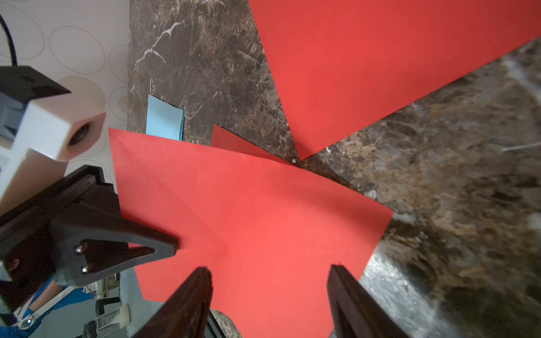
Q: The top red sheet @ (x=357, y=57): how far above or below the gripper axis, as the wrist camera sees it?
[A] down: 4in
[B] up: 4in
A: [B] up: 4in
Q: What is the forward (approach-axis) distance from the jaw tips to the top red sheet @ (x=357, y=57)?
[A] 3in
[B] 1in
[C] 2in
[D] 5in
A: [A] 3in
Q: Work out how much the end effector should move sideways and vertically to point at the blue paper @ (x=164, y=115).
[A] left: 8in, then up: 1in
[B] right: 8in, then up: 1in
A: [A] left: 8in, then up: 1in
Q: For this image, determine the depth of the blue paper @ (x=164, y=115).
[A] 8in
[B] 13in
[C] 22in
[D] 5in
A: [B] 13in
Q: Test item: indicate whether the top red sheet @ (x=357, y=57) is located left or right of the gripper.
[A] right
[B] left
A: [A] right
